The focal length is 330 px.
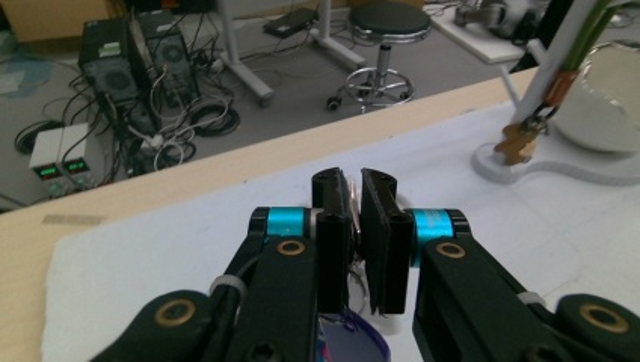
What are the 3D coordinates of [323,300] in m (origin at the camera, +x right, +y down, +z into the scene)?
(0.001, 0.031, 0.084)

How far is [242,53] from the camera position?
1941 millimetres

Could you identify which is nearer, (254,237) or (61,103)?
(254,237)

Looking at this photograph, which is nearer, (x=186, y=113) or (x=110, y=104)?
(x=110, y=104)

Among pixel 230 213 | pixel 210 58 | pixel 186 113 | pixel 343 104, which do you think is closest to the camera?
pixel 230 213

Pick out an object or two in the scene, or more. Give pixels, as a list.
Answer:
- purple tag [355,341]

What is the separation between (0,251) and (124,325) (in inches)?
7.31

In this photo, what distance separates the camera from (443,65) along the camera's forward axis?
188.6 cm

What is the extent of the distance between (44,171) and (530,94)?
137.5cm

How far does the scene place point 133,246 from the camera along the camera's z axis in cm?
31.8

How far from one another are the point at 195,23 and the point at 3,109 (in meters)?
1.165

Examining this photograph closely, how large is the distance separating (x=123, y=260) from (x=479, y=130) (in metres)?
0.455

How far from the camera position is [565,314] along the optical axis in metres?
0.053

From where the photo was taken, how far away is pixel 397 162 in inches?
15.97

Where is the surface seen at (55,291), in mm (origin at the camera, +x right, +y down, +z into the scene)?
(-234, 98, 287)

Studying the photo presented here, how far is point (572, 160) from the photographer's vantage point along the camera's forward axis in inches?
15.38

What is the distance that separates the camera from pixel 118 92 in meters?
1.278

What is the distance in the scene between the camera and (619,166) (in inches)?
15.24
